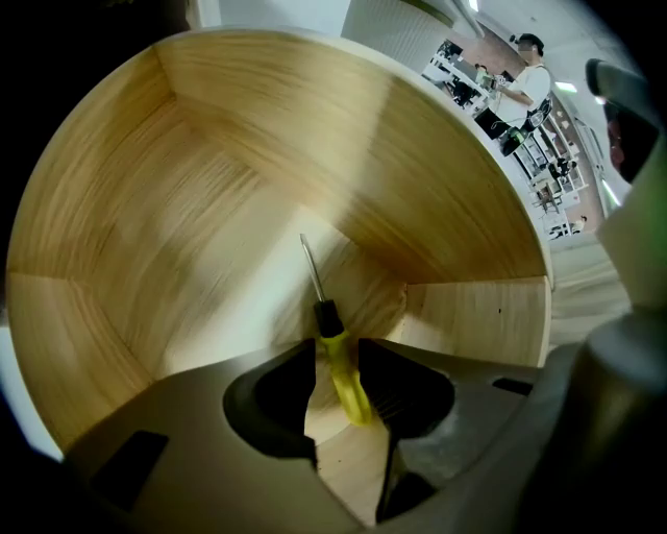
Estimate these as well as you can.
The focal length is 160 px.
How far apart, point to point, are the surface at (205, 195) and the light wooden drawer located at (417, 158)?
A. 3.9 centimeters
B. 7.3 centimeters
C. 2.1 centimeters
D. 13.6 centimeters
D.
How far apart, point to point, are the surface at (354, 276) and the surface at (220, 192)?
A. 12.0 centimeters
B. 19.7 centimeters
A.
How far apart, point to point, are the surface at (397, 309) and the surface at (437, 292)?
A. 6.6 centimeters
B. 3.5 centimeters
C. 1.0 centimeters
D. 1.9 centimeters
B.
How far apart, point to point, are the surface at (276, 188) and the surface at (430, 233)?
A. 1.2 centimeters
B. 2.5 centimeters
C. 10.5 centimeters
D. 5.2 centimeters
C.
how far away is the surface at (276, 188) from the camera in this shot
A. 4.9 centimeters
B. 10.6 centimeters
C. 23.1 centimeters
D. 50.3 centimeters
B.
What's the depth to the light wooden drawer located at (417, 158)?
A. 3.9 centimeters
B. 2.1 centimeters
A.
